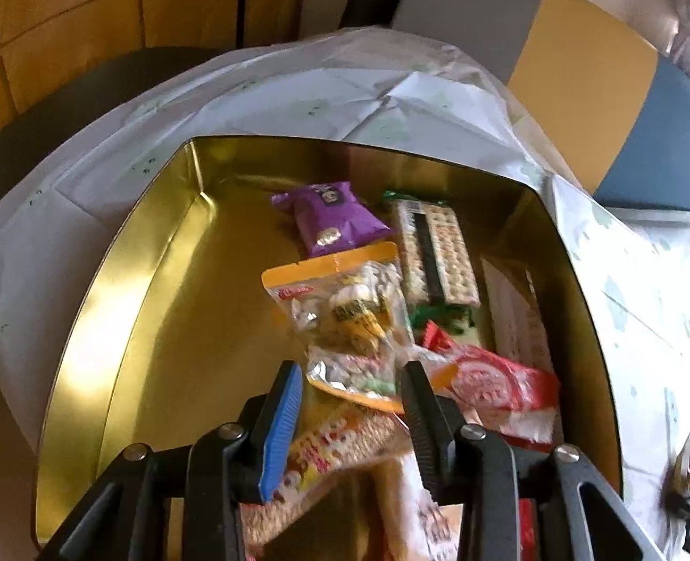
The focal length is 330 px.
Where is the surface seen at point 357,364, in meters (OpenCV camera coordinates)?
(0.006, 0.038, 0.146)

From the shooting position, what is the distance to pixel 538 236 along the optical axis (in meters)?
0.21

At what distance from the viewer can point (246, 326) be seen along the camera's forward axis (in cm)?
18.3

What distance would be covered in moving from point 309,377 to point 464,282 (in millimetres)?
111

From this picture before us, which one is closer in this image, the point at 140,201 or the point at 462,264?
the point at 140,201

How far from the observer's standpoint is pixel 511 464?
0.06 meters

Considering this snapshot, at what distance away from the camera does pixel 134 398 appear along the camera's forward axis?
0.15m

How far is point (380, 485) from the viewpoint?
10.9 cm

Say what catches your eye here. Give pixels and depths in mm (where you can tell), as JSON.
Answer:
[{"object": "gold-lined tin box", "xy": [146, 283], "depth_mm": 182}, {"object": "green-edged cracker pack", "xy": [435, 251], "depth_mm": 204}, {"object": "pale flat box", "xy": [518, 315], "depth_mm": 188}, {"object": "purple snack pack", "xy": [334, 216], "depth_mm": 191}, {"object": "orange-rimmed clear nut bag", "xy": [342, 315]}, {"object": "red-and-white packet", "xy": [497, 384], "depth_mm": 154}]

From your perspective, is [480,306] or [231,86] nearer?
[480,306]

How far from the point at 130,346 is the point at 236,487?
0.14m

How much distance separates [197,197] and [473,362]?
0.23m

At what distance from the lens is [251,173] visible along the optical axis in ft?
0.78

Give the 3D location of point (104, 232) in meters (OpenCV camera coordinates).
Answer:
(-0.193, -0.039, 0.209)

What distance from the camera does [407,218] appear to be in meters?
0.22

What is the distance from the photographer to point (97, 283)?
131 millimetres

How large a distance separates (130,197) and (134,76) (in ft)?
1.37

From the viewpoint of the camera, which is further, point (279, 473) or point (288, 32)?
point (288, 32)
